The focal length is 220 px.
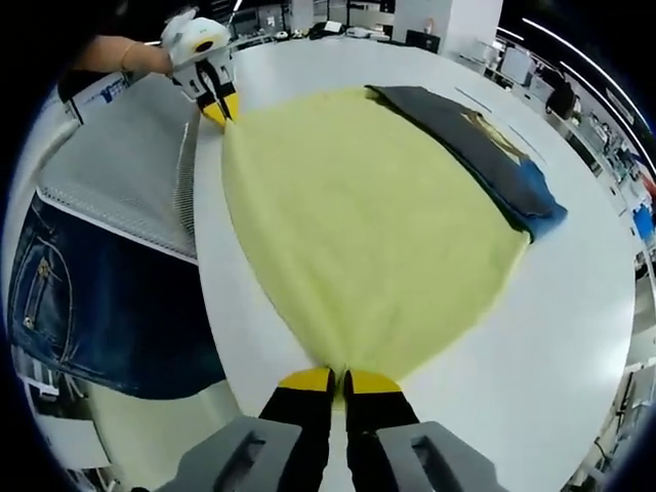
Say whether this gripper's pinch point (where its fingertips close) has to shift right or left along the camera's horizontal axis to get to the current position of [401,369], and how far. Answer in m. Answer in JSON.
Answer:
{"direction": "right", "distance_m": 0.028}

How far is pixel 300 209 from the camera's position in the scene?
164 mm

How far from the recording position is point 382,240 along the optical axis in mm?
153

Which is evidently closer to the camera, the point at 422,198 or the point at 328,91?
the point at 422,198

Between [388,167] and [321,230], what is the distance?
0.309 ft

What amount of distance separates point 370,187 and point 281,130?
5.49 inches

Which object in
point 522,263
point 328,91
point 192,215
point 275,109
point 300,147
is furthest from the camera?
point 328,91

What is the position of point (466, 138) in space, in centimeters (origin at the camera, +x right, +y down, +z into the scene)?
(17.5, -17.1, 21.6)

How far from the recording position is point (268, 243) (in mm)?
152

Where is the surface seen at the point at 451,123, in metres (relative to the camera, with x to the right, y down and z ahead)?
(0.167, -0.207, 0.232)

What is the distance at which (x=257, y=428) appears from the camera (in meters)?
0.052

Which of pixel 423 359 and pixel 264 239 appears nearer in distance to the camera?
pixel 423 359

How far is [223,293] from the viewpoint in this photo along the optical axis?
0.449 feet

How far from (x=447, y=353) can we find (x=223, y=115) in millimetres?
354

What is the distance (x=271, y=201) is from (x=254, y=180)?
3.5 centimetres

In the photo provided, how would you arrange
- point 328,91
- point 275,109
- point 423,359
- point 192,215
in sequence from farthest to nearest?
point 328,91, point 275,109, point 192,215, point 423,359

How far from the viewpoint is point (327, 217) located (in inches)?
6.33

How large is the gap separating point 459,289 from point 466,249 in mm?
36

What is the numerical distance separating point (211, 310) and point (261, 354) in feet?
0.160

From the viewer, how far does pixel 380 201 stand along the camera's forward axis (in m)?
0.167

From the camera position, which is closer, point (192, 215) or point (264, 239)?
point (264, 239)

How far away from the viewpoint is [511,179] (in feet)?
0.613

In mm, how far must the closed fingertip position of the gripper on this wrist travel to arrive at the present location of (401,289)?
52

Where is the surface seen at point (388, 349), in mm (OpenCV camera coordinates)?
(32, 50, 122)

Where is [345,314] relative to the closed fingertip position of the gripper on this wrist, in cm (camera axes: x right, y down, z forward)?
(-0.6, -2.6, 0.4)

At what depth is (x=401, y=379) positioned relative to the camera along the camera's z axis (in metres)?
0.115

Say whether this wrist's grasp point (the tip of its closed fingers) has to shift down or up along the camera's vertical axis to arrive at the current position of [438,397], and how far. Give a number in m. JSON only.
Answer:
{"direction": "down", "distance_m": 0.028}
